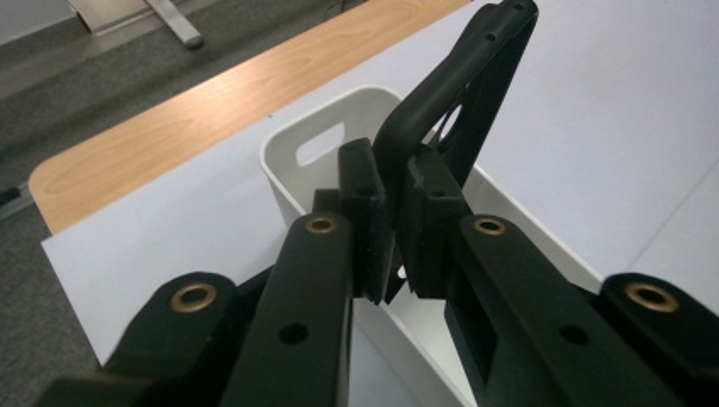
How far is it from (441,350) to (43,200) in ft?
1.15

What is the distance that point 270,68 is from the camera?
40.5 cm

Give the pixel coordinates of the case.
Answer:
(457, 102)

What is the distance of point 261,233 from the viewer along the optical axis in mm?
283

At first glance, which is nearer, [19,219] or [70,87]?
[19,219]

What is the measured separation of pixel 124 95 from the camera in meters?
1.25

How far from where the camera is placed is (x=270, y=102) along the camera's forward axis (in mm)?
380

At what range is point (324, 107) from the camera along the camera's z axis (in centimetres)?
22.3

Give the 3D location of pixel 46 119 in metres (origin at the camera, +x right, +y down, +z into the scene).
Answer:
(-1.011, -0.271, 1.183)

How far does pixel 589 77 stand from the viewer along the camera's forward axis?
1.261ft

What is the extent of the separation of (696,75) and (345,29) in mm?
389

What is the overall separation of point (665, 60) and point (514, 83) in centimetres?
18.4

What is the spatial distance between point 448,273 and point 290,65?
14.85 inches

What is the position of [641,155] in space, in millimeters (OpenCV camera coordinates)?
(262, -44, 335)

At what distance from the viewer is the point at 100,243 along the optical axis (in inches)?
10.81

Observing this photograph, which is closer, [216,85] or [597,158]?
[597,158]

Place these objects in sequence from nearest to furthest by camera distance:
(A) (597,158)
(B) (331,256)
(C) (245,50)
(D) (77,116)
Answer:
(B) (331,256)
(A) (597,158)
(D) (77,116)
(C) (245,50)

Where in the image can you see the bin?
(339,134)

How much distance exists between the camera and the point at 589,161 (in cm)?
32.9
